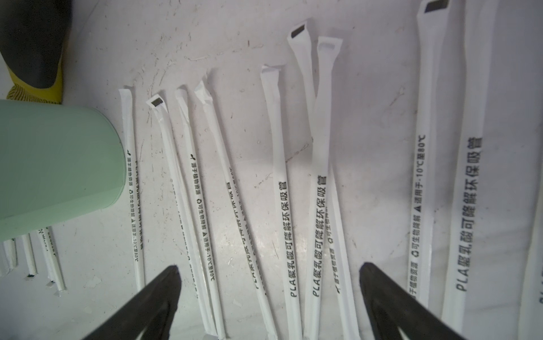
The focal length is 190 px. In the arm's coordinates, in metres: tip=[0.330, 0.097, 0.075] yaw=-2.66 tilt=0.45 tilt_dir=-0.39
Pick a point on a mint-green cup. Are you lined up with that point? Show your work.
Mint-green cup: pixel (58, 165)
Where the gripper would land: (290, 227)
Gap right in the image ≈ -0.175 m
Gap up in the image ≈ 0.042 m
Image right, in the arm's axes = (cos(yaw), sin(yaw)) = (cos(-2.66), sin(-2.66)) = (-0.886, -0.463)
Image up, in the arm's axes = (-sin(yaw), cos(yaw)) = (0.463, -0.886)
Move = gap right * image right + gap up * image up = -0.175 * (-0.886, -0.463) + 0.042 * (0.463, -0.886) = (0.174, 0.044) m
Goal = tip + move = (0.330, 0.097) + (0.174, 0.044) = (0.504, 0.141) m
Length of the move = sqrt(0.174^2 + 0.044^2) = 0.179 m
Lined up (within 0.02 m)? 0.179 >= 0.02, so no
